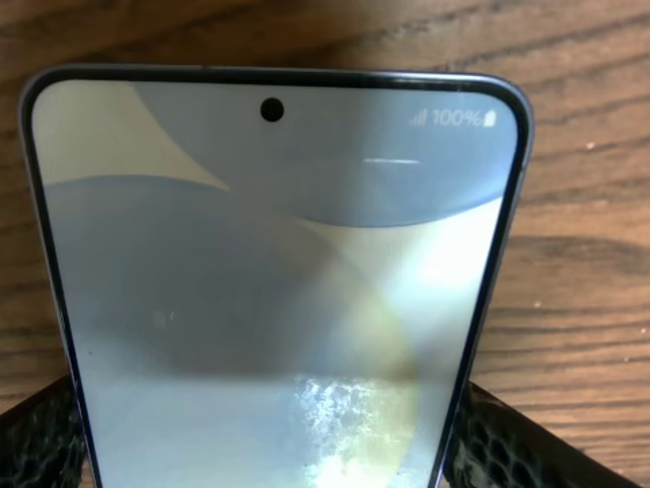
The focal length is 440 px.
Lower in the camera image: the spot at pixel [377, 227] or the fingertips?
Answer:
The fingertips.
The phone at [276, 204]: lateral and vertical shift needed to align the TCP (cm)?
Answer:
Right: 0.2cm, up: 4.8cm.
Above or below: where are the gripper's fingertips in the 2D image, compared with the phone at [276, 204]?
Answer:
Below.
